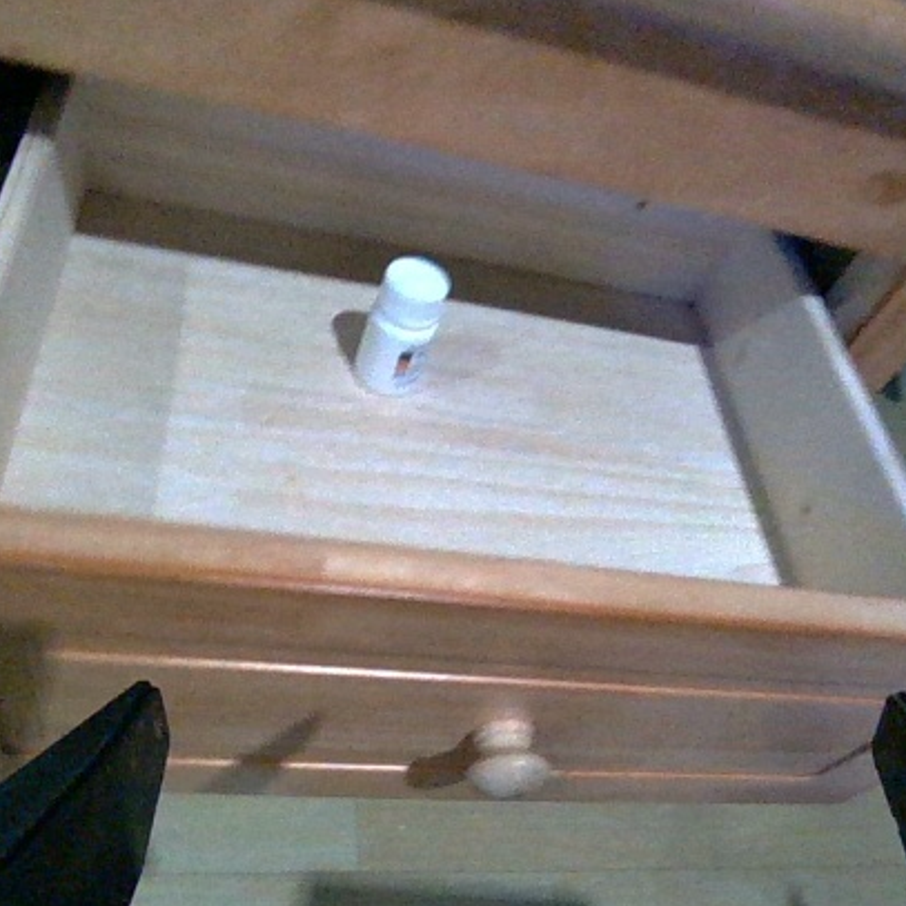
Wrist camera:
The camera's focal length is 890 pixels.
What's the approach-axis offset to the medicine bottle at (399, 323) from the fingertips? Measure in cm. The medicine bottle at (399, 323): 29.1 cm.
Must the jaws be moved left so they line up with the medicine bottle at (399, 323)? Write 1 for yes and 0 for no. 1
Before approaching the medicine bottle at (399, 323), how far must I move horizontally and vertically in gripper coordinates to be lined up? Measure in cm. Move the gripper 2.4 cm left and 4.1 cm down.
